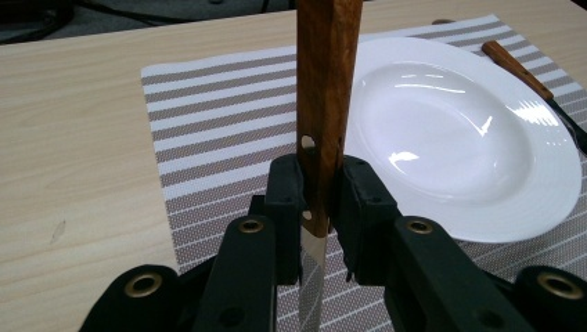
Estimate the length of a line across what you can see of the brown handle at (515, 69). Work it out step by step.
True size ≈ 9.5 cm
Edge pixels: (486, 43), (549, 99)
Size in the image = √((549 − 486)² + (99 − 43)²) = 84 px
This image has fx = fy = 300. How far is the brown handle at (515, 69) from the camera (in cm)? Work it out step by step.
Depth = focal length × true size ÷ size in the image = 300 × 9.5 ÷ 84 = 33.9 cm
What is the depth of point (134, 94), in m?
0.272
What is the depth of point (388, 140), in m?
0.257
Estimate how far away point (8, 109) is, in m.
0.251
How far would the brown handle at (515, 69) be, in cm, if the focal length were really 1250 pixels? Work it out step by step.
Depth = focal length × true size ÷ size in the image = 1250 × 9.5 ÷ 84 = 141.4 cm
